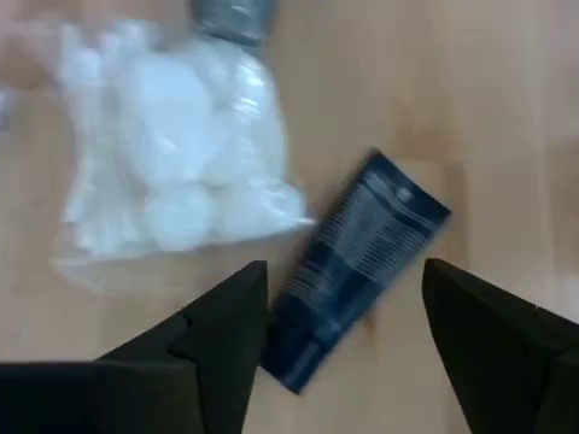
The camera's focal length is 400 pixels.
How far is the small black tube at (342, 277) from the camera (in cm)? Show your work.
Physical size ≈ 3.4 cm
Edge pixels: (306, 247), (373, 303)
Size in the image = √((373 - 306)² + (303 - 247)²) = 87 px
Distance = focal length · physical size / size in the image = 400 · 3.4 / 87 = 15.6 cm
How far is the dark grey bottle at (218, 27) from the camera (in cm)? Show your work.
Physical size ≈ 3.0 cm
Edge pixels: (193, 27), (267, 27)
Size in the image = 267 - 193 = 74 px
Distance = focal length · physical size / size in the image = 400 · 3.0 / 74 = 16.2 cm
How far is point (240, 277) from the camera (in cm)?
9.3
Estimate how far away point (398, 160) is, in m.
0.18
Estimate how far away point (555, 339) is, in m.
0.06
